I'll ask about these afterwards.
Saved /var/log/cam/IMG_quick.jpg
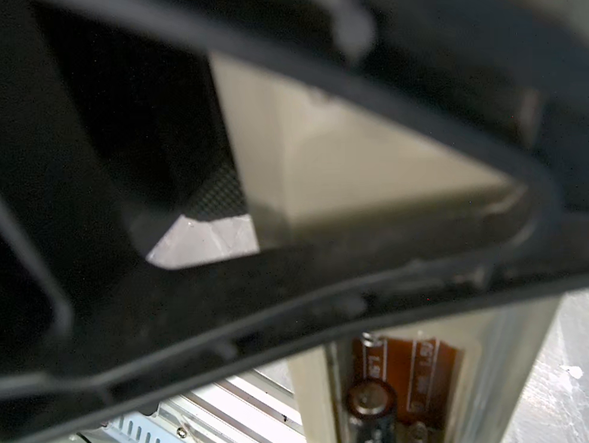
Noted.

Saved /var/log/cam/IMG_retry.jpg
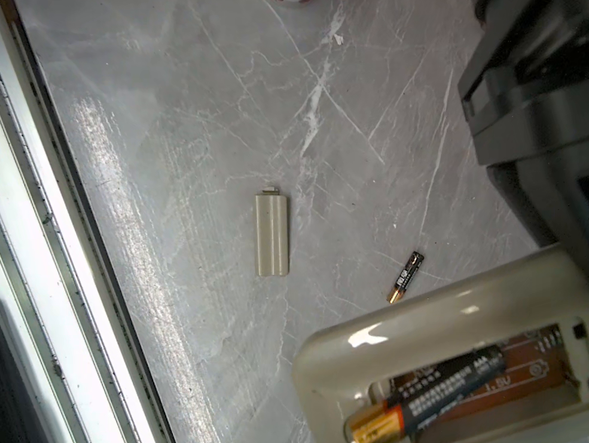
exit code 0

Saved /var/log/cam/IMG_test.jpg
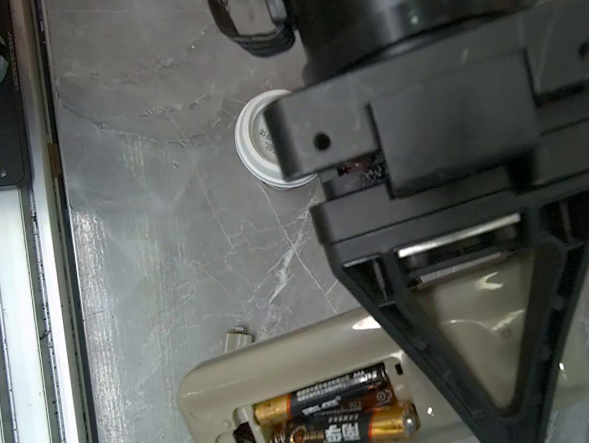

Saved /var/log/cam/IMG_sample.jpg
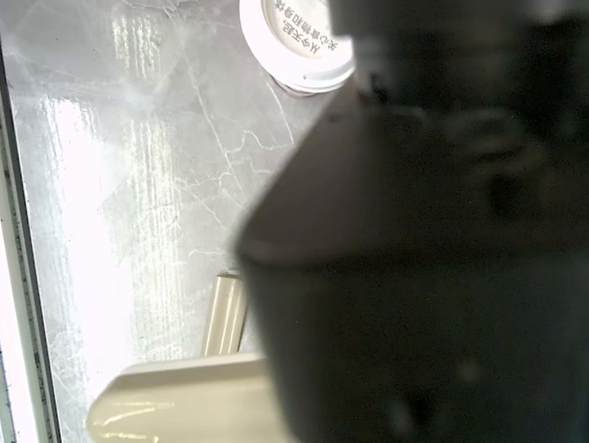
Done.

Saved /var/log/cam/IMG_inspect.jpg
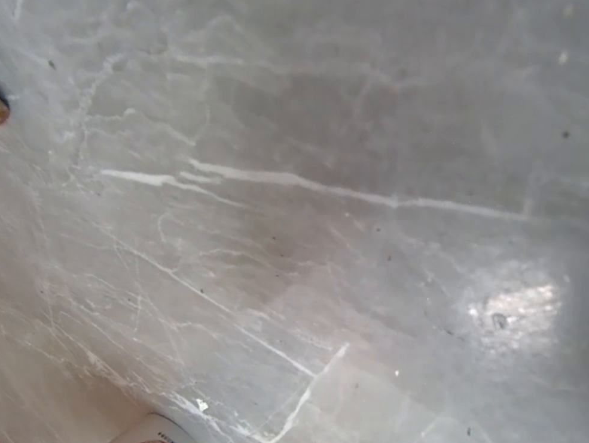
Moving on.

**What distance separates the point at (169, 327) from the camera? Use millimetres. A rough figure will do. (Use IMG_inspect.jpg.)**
160

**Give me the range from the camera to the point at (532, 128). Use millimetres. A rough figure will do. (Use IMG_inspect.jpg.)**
62

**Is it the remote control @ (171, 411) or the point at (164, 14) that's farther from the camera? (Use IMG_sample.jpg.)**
point at (164, 14)

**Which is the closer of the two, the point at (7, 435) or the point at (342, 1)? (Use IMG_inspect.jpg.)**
point at (342, 1)

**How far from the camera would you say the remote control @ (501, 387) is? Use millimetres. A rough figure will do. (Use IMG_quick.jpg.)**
62

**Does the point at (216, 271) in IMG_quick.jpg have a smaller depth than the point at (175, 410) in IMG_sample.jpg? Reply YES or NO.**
YES

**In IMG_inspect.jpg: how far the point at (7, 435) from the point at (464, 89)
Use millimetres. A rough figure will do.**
485

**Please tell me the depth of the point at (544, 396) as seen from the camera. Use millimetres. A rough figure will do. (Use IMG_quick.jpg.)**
229

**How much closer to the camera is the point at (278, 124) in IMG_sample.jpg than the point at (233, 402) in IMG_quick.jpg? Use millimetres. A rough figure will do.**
50

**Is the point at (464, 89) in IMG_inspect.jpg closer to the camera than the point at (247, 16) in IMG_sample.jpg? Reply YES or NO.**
YES

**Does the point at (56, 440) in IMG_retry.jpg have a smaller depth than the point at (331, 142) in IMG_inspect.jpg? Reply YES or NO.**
NO

